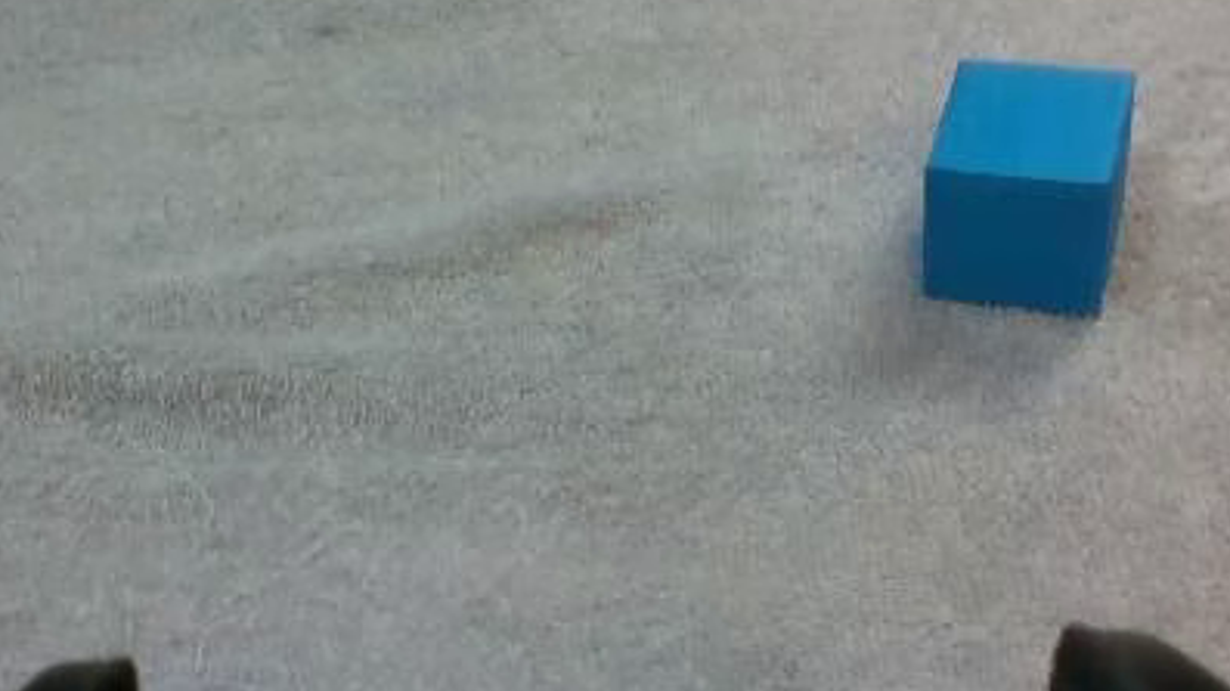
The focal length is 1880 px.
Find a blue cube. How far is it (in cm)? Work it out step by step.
Position in the image: (1030, 156)
Endpoints: (1010, 306), (1038, 66)
Size in the image = √((1038 − 1010)² + (306 − 66)²) = 242 px
Real size ≈ 5.5 cm
Distance from the camera = focal length × real size / size in the image = 1880 × 5.5 / 242 = 42.7 cm
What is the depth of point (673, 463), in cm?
42.1
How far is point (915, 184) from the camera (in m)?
0.47
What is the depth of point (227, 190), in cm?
50.9
